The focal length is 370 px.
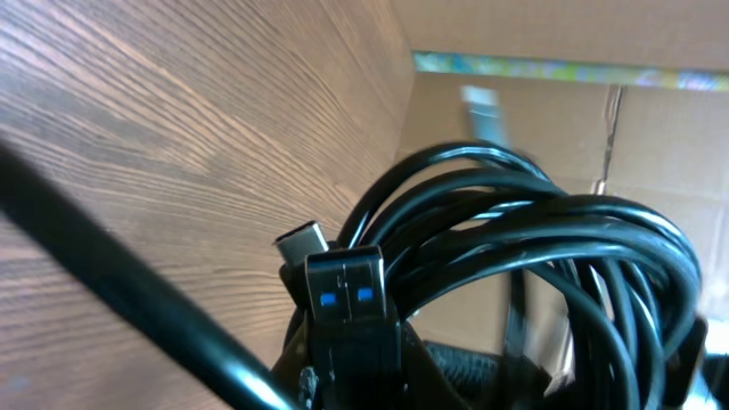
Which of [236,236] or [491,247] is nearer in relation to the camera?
[491,247]

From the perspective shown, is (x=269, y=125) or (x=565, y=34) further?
(x=565, y=34)

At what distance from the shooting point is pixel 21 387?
0.864 feet

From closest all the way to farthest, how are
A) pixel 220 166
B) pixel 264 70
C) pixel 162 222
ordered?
1. pixel 162 222
2. pixel 220 166
3. pixel 264 70

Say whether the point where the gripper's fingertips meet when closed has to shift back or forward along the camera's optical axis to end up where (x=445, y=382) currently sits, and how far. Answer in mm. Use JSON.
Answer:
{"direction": "back", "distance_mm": 32}

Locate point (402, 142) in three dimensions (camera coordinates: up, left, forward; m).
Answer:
(0.153, -0.090, 0.903)

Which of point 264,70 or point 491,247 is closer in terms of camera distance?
point 491,247

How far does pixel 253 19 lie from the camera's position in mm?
397

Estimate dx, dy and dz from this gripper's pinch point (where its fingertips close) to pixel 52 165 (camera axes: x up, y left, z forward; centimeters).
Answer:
(6.1, 21.6, 15.9)

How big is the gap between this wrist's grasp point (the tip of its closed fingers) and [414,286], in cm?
1.9

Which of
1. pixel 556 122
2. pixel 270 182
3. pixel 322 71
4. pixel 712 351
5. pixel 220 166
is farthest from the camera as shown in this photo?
pixel 556 122

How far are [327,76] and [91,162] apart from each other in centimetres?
35.4

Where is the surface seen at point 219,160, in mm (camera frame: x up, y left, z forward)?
(48, 155, 391)

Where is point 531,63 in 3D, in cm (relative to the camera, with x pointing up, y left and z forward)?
(31.2, -36.3, 80.7)

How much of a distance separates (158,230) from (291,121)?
224 millimetres

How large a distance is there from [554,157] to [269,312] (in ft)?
2.098

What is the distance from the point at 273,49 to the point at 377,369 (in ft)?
1.417

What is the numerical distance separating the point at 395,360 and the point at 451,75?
0.917m

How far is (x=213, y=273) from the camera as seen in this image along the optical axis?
41.5 cm

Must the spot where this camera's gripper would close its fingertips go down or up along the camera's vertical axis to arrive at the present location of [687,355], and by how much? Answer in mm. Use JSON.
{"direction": "down", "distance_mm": 25}

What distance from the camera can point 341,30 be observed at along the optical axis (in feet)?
1.846

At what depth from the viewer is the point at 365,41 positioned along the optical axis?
64.0 centimetres

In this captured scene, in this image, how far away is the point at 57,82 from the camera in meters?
0.248

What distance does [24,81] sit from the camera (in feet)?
0.761

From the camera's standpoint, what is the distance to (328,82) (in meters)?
0.557

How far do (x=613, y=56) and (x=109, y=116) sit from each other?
0.819 metres

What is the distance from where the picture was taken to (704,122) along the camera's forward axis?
694 mm
